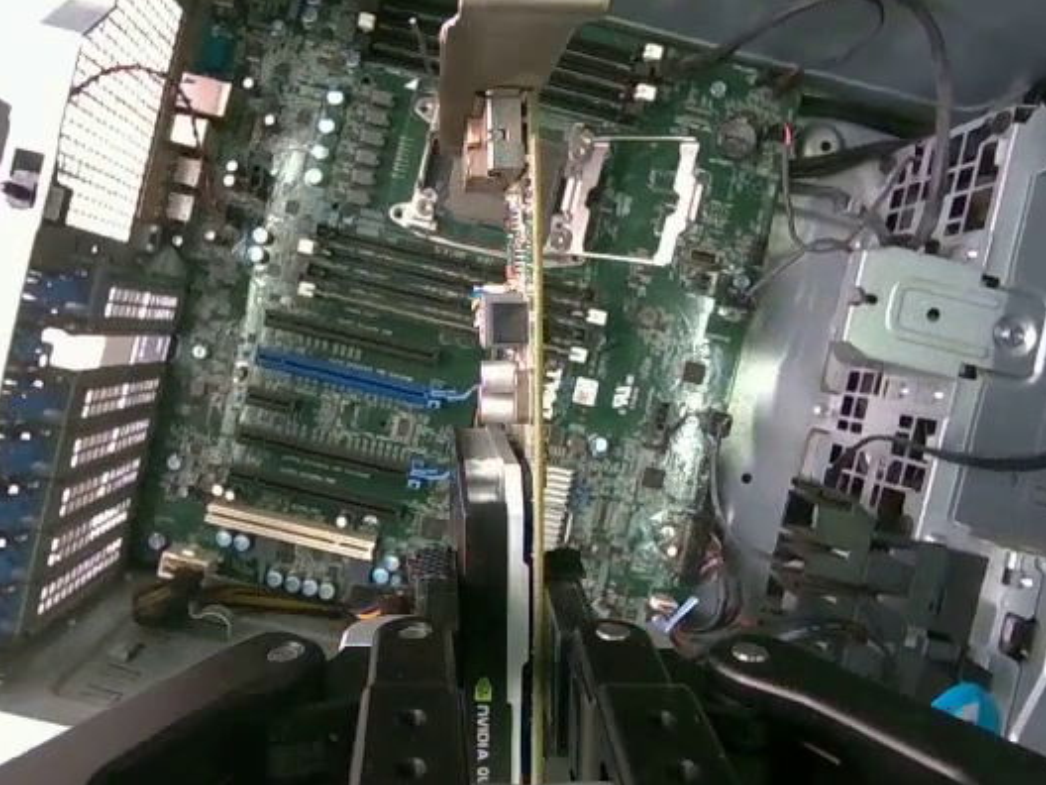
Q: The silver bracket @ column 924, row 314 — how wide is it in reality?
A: Just about 4.8 cm.
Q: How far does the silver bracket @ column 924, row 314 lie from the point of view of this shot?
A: Depth: 32.9 cm.
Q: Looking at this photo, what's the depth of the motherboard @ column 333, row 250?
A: I'd estimate 39.6 cm.
